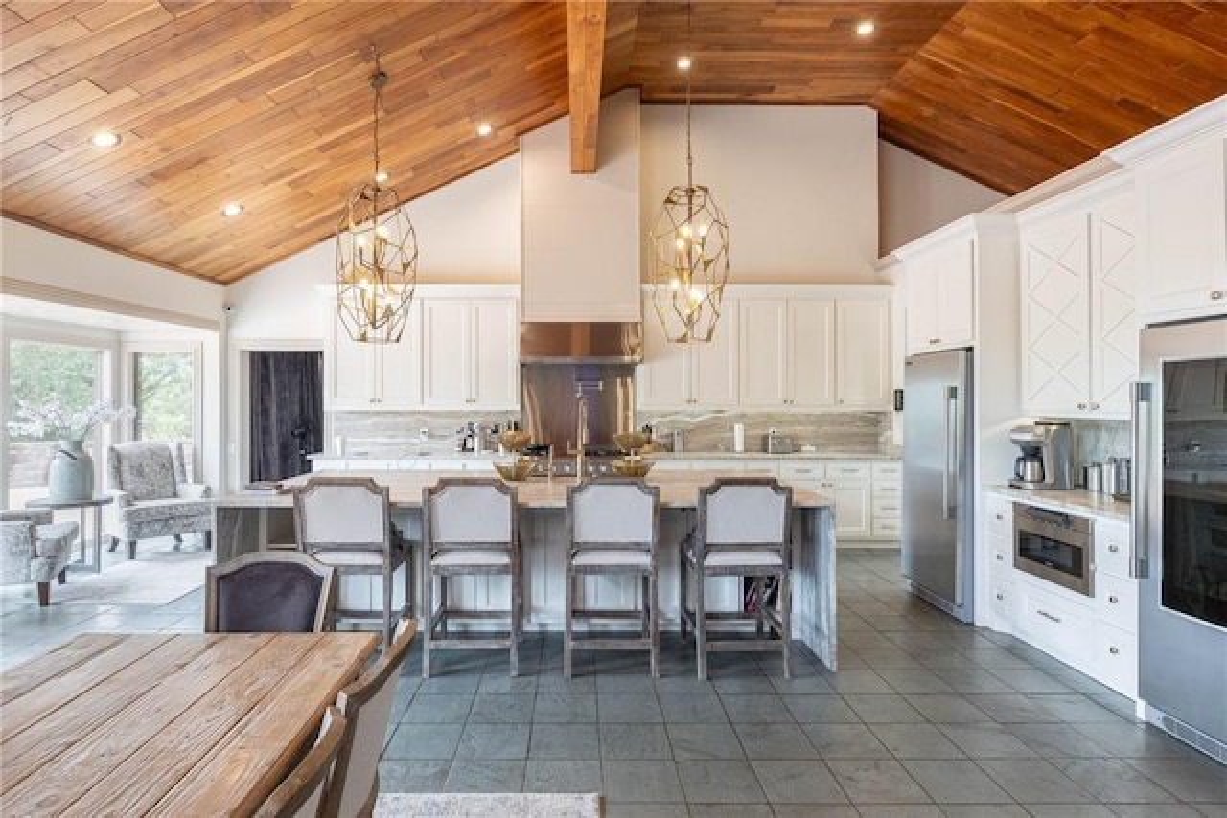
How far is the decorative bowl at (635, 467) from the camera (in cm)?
386.3
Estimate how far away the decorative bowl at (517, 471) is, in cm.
387.7
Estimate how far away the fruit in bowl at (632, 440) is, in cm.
392.8
